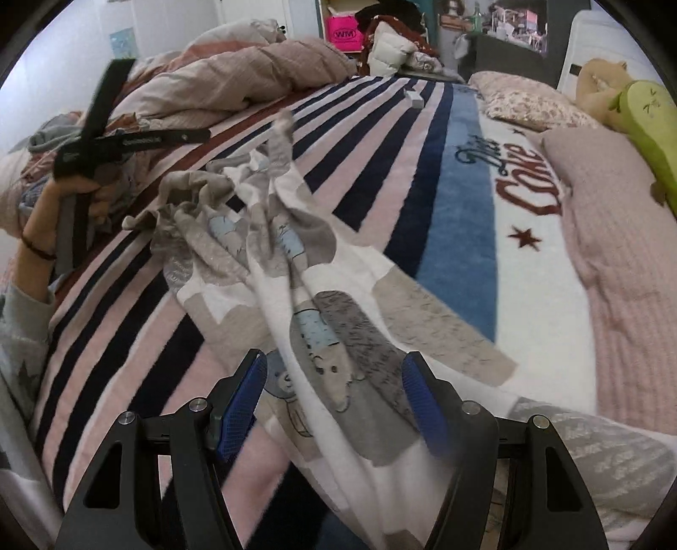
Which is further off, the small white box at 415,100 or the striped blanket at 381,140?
I think the small white box.

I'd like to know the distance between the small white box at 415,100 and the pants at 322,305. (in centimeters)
~58.9 cm

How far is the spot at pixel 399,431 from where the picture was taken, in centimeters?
Approximately 11.6 cm.

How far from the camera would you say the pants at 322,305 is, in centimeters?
About 16.5 cm.

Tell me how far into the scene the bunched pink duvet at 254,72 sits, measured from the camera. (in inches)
Maybe 19.0 in.

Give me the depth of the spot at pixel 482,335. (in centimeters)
The depth is 15.7 cm.

